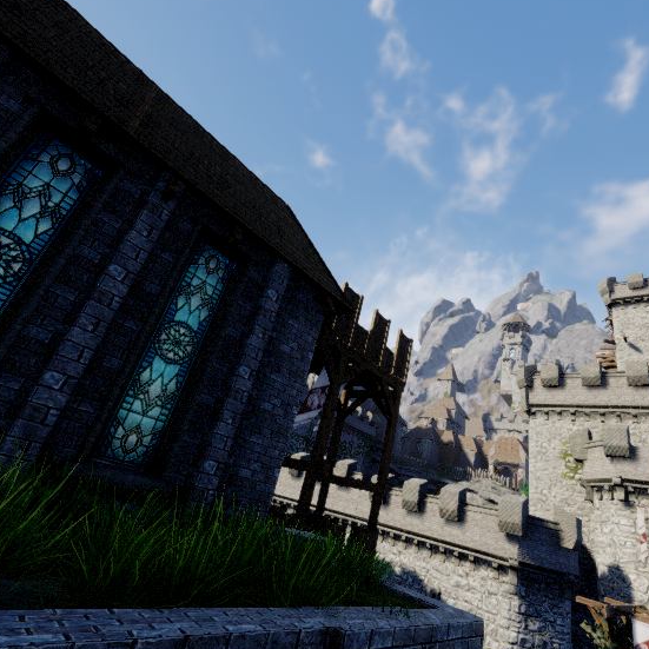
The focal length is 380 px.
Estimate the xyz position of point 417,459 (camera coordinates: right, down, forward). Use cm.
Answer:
(1723, 2494, 6884)

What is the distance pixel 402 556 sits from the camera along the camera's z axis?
2662 cm

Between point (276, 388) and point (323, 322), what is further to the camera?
point (323, 322)

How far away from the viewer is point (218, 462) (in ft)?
24.5

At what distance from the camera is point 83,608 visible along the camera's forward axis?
9.26 ft

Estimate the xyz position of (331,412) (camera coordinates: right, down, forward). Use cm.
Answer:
(27, 306, 1309)

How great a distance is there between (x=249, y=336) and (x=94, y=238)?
3.37 metres

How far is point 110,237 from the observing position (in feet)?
22.2

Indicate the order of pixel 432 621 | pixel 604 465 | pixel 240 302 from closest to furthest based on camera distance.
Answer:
1. pixel 432 621
2. pixel 240 302
3. pixel 604 465

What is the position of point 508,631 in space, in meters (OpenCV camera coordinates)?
(10.32, 17.22, 20.78)

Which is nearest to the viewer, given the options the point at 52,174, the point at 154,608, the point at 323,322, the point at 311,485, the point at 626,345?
the point at 154,608

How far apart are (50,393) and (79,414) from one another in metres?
0.60

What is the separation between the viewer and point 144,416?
7.05 m

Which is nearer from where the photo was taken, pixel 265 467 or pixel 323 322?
pixel 265 467

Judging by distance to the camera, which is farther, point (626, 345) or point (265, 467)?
point (626, 345)

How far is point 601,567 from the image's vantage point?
23.4 m

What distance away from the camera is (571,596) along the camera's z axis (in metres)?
22.1

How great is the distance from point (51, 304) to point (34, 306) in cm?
24

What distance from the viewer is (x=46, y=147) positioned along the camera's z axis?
21.2 ft

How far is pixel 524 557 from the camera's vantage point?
71.2ft

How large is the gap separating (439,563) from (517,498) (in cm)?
688

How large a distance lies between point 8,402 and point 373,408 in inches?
2666

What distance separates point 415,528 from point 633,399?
18924 mm
